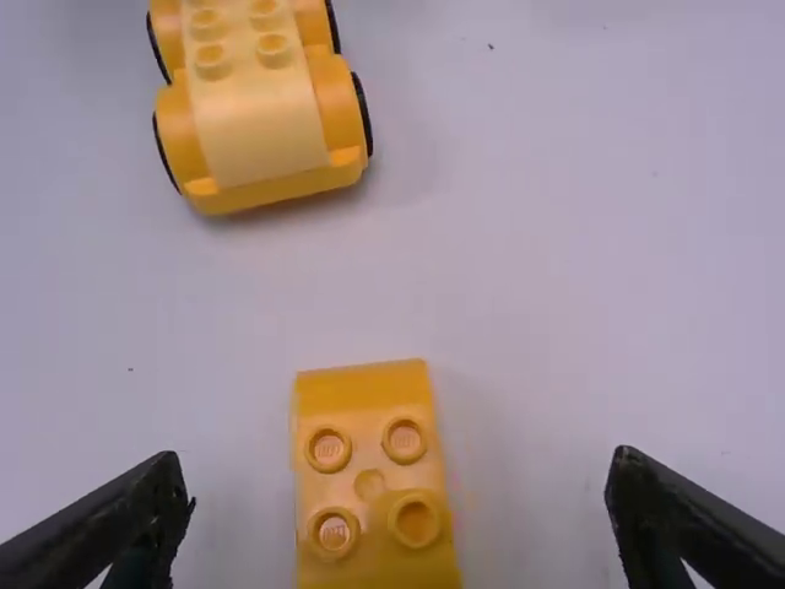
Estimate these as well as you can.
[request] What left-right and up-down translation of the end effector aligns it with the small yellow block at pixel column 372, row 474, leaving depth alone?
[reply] 0.5 cm left and 0.1 cm up.
